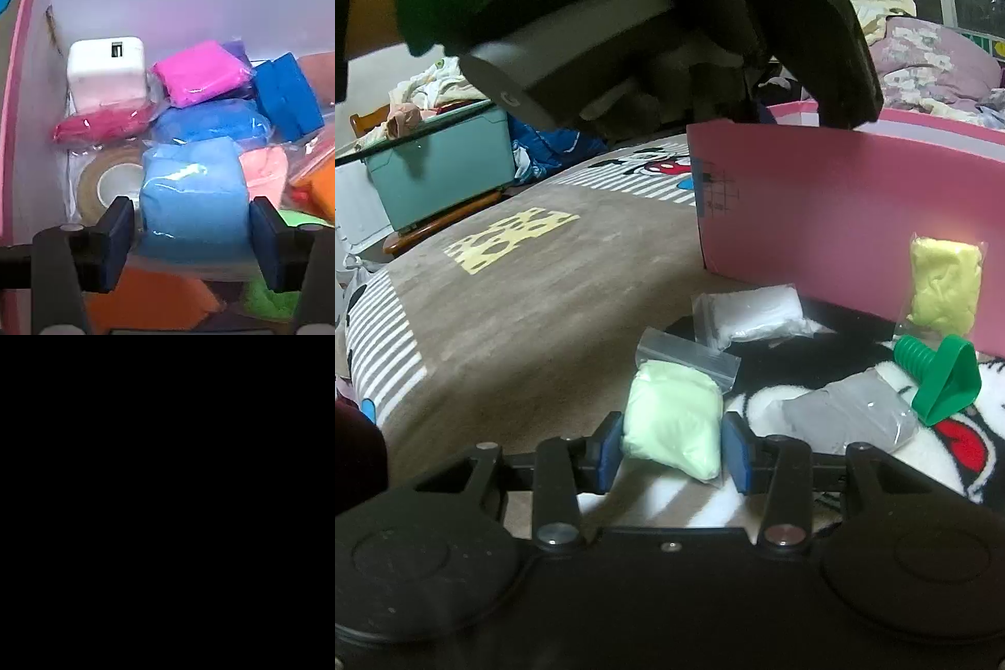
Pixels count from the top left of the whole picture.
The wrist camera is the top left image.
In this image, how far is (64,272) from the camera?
0.277ft

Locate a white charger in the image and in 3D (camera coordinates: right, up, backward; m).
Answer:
(107,73), at (-0.034, 0.052, -0.239)

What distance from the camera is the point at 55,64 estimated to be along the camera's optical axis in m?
0.236

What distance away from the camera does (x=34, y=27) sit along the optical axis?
197 mm

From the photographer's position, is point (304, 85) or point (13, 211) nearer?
point (13, 211)

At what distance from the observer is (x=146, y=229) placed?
0.155 m

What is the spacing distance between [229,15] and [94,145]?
112 mm

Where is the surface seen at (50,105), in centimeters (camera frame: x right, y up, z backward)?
(-6.1, 3.1, -22.1)

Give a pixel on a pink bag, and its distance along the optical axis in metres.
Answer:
[202,73], 0.229 metres

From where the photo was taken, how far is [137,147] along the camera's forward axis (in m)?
0.230

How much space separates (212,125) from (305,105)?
0.179 ft

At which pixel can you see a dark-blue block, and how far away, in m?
(287, 96), 0.224 m

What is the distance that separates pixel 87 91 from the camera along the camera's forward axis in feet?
0.812

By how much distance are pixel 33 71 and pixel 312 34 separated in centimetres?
18.4

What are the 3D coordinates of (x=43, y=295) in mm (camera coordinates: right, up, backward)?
(-23, -24, -76)

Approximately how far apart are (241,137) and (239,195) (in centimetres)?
6.3

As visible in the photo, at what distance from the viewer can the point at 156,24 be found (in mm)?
251

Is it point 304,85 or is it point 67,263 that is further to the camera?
point 304,85

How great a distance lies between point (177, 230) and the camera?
0.152 metres

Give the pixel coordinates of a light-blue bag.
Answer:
(195, 198)

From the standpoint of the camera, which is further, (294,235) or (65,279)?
(294,235)

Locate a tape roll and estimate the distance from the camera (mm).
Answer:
(107, 181), 224 mm
